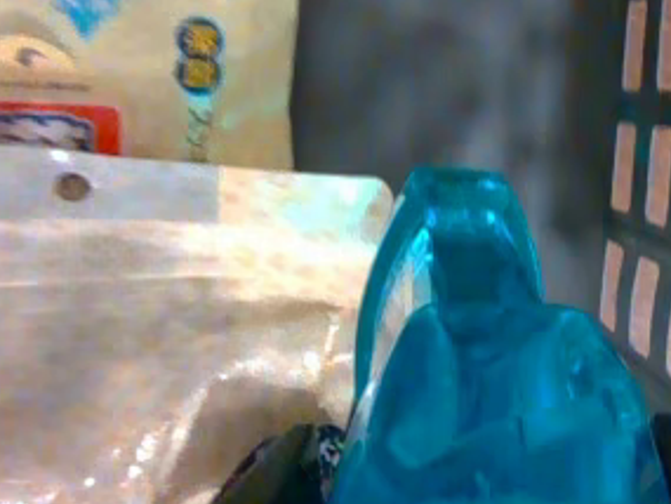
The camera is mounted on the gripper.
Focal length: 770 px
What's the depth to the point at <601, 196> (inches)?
Estimated at 9.1 in.

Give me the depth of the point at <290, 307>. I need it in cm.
21.9 cm, roughly.

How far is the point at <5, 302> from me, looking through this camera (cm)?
Around 20.5 cm.

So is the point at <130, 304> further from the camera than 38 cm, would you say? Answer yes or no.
no

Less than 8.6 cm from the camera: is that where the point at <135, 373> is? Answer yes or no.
no

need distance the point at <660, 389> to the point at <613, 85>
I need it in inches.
About 3.7 in.

